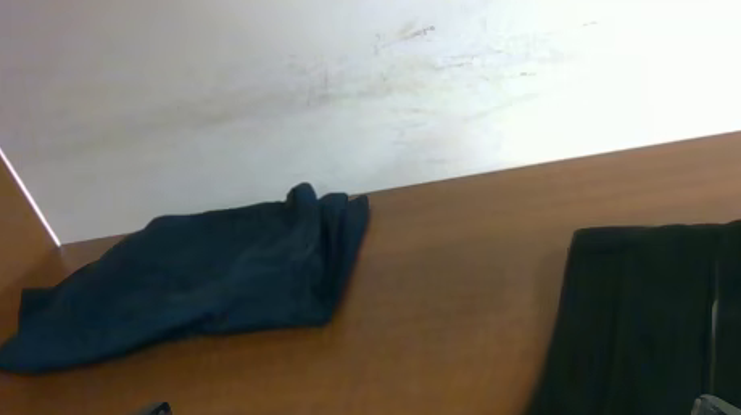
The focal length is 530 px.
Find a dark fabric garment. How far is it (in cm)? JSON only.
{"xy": [232, 271], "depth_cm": 47.3}
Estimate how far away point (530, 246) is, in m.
0.469
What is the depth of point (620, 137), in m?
0.604
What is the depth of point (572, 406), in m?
0.307
